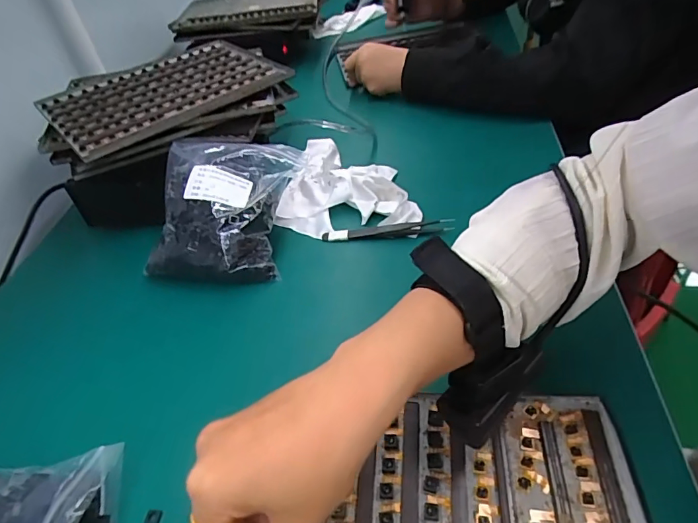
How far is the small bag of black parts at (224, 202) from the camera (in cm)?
46.2
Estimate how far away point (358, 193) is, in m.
0.501
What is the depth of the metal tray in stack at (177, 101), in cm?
53.7
